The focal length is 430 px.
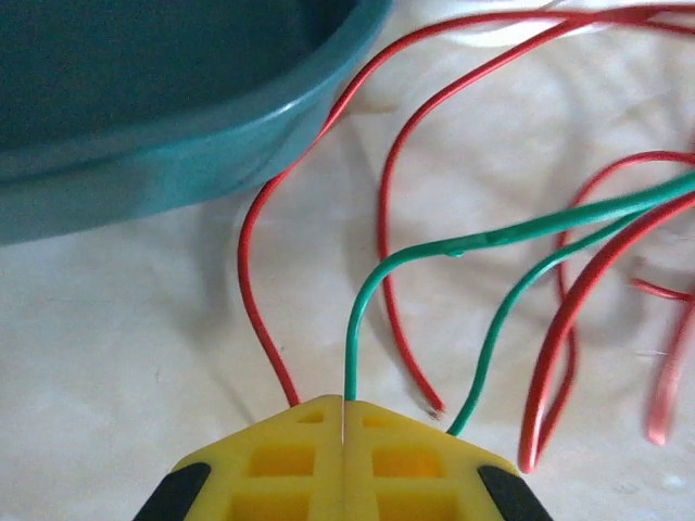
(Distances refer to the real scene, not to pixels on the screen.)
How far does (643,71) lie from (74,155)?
7.31 inches

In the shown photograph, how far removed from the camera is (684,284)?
144 mm

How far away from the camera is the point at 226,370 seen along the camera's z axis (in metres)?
0.125

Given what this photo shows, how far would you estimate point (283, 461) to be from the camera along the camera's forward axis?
0.074 metres

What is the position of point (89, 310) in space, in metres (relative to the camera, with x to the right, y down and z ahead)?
(-0.074, 0.014, 0.124)

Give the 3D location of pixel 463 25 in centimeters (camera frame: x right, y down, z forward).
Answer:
(4.3, -8.3, 14.8)

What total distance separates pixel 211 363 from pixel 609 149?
5.99 inches

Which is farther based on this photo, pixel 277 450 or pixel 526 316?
pixel 526 316

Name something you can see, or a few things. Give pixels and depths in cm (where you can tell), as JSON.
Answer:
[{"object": "green cable", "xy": [350, 358]}, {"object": "teal tub", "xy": [164, 131], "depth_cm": 6.6}, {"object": "red cables", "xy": [240, 265]}]

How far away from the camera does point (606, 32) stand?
0.156 meters

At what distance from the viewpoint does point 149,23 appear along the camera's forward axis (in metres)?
0.135

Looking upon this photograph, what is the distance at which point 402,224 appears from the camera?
0.138 metres

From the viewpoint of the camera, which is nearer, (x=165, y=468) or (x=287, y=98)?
(x=287, y=98)

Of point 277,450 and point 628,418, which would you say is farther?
point 628,418

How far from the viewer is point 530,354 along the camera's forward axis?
0.443ft

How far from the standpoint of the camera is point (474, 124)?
146mm

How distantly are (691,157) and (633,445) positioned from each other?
4.04 inches

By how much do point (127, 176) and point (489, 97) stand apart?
123mm
